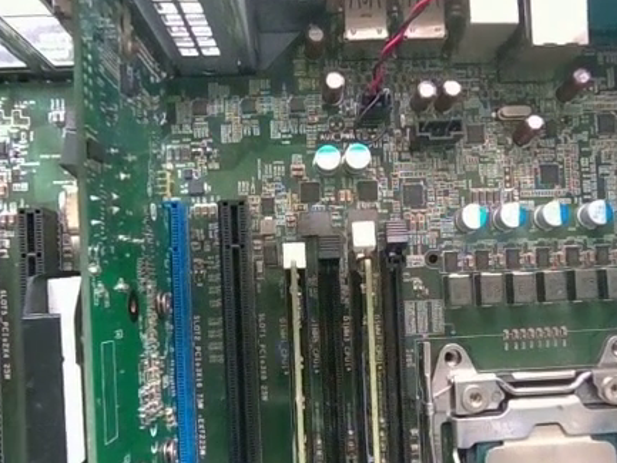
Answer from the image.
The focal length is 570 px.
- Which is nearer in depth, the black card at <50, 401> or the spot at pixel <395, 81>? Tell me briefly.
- Closer: the black card at <50, 401>
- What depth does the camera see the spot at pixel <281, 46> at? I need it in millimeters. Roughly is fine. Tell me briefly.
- Close to 190 millimetres.
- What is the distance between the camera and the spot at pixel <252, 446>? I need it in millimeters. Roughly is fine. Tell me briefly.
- Around 172 millimetres.
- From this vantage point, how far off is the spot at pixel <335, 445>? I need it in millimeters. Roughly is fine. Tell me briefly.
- About 173 millimetres from the camera.
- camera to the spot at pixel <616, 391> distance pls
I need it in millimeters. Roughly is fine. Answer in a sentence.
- Its depth is about 172 millimetres.
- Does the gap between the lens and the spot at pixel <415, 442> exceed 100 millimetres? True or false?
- true
